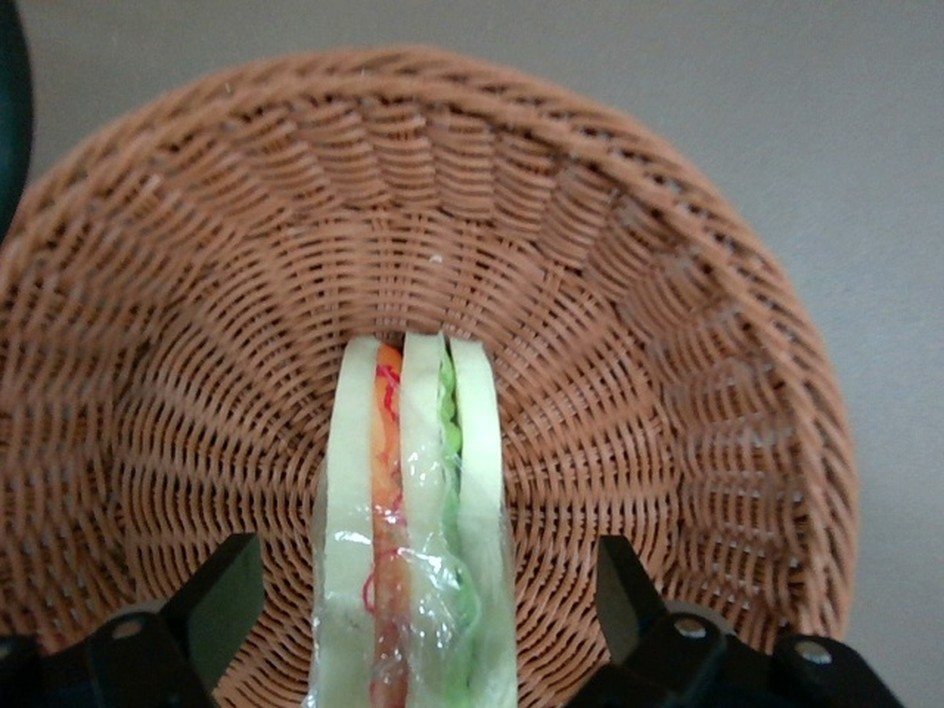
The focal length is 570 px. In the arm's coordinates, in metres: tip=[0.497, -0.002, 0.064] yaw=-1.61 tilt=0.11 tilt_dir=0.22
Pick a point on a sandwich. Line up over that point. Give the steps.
Sandwich: pixel (413, 516)
Spot straight below the gripper: (433, 543)
Offset right in the picture ≈ -0.005 m
Offset up in the picture ≈ 0.008 m
Picture right, in the arm's axes = (cos(yaw), sin(yaw)) = (cos(-1.61), sin(-1.61)) = (-0.039, -0.999)
Picture up, in the arm's axes = (-sin(yaw), cos(yaw)) = (0.999, -0.039)
Move = offset right · picture right + offset up · picture up = -0.005 · (-0.039, -0.999) + 0.008 · (0.999, -0.039) = (0.008, 0.005) m
New position = tip + move = (0.497, -0.002) + (0.008, 0.005) = (0.505, 0.003) m
Distance to move = √(0.008² + 0.005²) = 0.009 m
Already lined up (within 0.02 m)? 0.009 < 0.02, so yes
